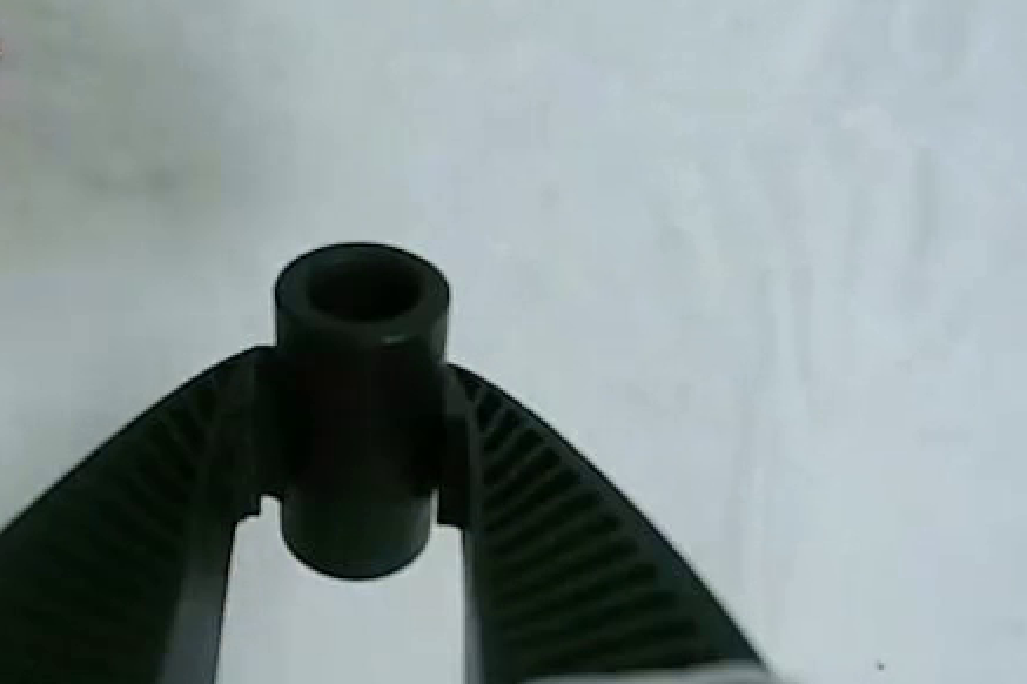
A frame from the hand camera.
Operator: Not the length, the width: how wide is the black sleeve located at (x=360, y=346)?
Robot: 0.8 in
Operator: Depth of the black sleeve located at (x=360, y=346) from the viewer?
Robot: 4.6 in
